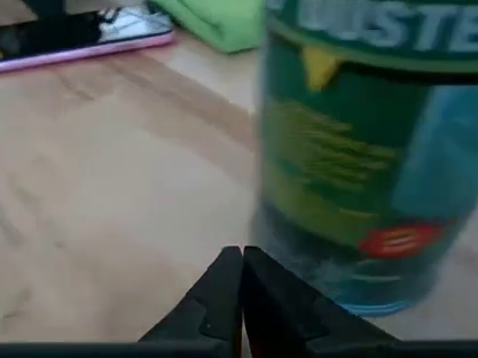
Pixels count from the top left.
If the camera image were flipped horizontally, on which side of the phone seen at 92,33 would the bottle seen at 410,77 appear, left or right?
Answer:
left
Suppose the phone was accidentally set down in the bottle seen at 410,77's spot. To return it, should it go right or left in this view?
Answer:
left
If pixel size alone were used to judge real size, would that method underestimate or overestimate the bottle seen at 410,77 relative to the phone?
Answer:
overestimate
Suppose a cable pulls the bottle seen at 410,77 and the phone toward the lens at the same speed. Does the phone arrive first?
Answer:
no
